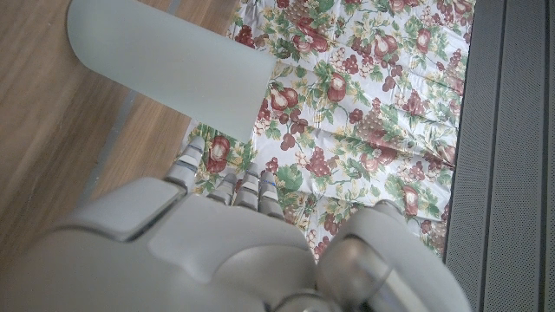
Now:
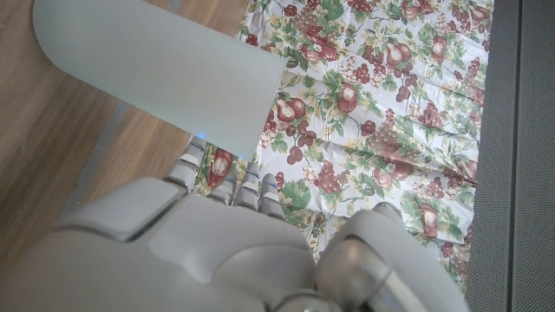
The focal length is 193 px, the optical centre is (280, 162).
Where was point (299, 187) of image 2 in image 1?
[292, 171]
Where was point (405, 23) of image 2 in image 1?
[392, 16]
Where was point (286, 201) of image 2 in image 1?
[280, 184]
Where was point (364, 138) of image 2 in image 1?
[352, 125]
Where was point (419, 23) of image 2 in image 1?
[405, 16]
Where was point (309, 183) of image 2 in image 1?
[301, 167]
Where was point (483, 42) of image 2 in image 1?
[464, 35]
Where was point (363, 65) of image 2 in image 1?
[352, 56]
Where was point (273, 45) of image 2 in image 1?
[266, 36]
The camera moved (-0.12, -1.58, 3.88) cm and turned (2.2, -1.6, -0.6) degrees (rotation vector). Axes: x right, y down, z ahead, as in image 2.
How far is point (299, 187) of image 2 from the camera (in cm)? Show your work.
Match in image 1: (292, 171)
Lens distortion: small
Without the rotation = (292, 171) rotated by (-2.2, 1.6, 0.6) degrees = (297, 179)
Shift in y = 179 - 187 = -8 px, too small to triangulate
Depth ~ 51.2 cm
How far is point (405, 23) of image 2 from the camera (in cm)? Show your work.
Match in image 1: (392, 16)
Lens distortion: small, but non-square pixels can throw off triangulation
Depth ~ 66.2 cm
